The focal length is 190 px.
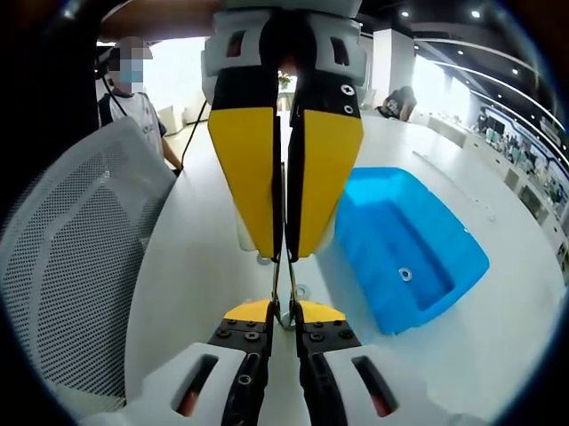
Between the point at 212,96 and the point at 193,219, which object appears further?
the point at 193,219

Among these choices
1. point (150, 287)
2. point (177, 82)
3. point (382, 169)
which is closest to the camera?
point (150, 287)

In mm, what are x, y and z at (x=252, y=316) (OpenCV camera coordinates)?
(-17, 49, 82)

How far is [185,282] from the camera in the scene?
146 mm

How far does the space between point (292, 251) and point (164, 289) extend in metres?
0.150

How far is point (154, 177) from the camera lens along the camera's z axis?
250 mm

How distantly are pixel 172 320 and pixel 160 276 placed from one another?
0.052m

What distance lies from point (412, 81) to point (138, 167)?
4.467 meters

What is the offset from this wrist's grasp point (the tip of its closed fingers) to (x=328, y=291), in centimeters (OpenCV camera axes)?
(3.0, 0.1, 2.0)

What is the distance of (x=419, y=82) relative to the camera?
2.348 meters

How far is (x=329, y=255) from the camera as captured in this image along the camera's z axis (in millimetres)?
174

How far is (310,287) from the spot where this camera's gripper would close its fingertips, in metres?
0.028

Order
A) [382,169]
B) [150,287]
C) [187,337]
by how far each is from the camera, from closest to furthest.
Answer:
[187,337] < [150,287] < [382,169]

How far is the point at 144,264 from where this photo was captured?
6.11 inches

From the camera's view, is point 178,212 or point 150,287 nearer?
point 150,287

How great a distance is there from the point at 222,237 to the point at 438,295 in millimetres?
230

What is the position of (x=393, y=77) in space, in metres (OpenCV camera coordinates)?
(2.049, -2.694, 2.439)

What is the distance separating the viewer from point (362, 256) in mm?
139

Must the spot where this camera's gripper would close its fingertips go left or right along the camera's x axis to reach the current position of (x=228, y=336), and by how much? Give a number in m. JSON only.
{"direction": "left", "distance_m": 0.029}

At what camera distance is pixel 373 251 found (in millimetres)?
121

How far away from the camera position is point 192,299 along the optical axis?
135mm

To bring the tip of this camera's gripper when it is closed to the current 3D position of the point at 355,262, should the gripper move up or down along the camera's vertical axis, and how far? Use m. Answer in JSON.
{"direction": "up", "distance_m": 0.022}

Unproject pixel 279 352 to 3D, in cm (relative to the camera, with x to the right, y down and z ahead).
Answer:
(-0.5, 9.6, 10.7)

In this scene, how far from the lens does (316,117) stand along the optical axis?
52 mm

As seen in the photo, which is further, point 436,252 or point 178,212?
point 178,212

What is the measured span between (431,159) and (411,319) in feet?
1.654

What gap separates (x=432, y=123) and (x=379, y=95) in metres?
1.344
